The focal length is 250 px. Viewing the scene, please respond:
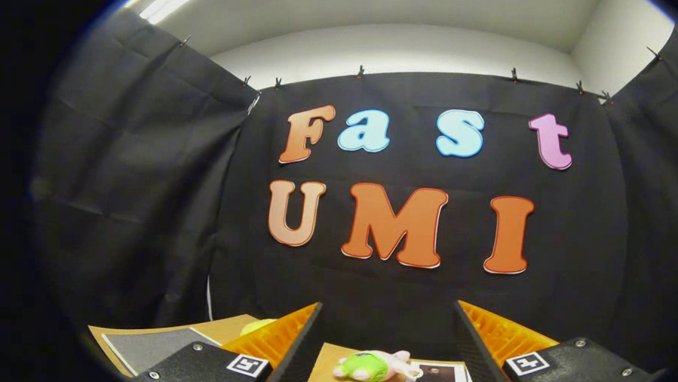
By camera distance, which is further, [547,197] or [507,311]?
[547,197]

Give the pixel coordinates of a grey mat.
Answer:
(151, 346)

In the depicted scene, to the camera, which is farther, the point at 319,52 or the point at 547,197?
the point at 319,52

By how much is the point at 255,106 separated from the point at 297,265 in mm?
1152

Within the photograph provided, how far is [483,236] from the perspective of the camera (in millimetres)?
728

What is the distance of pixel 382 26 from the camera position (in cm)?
177.4

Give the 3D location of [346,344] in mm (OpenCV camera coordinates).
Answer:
(-6, 659, 768)

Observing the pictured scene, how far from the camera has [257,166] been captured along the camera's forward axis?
4.058 ft

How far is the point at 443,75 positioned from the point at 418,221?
0.871m

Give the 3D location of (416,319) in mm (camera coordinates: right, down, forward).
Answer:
(246, 511, 714)

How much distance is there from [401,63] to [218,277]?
1836mm

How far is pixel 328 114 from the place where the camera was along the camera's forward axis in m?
1.216

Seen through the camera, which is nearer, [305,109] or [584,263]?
[584,263]

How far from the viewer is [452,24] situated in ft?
5.111

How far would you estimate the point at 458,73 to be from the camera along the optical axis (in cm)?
103.2

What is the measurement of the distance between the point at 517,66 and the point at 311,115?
4.882 ft

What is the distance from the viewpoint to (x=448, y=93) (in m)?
1.005

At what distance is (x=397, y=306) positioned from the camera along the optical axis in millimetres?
758
